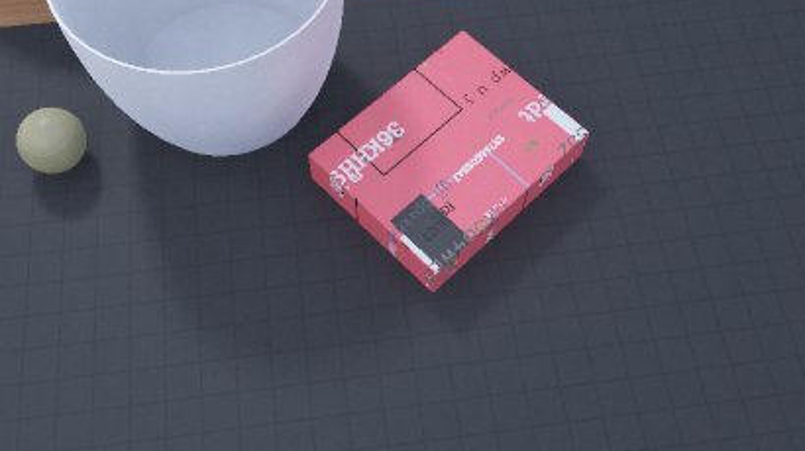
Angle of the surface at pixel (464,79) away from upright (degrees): 90
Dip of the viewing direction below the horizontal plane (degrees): 65
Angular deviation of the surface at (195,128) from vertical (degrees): 9
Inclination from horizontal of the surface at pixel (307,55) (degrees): 87
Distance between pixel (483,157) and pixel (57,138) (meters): 0.249
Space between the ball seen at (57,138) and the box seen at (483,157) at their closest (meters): 0.136
